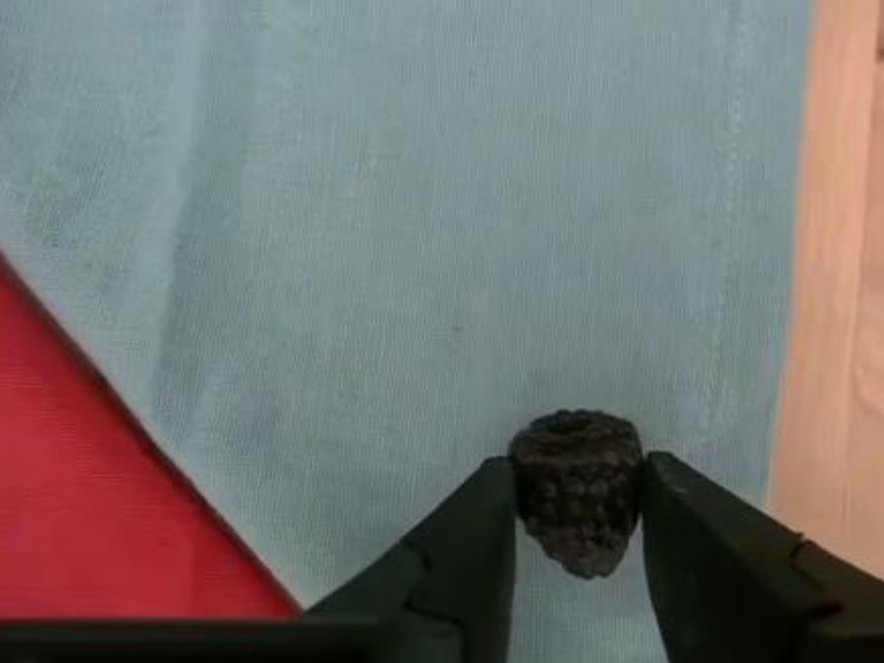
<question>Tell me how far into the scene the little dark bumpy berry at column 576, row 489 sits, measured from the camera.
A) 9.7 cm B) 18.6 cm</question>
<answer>A) 9.7 cm</answer>
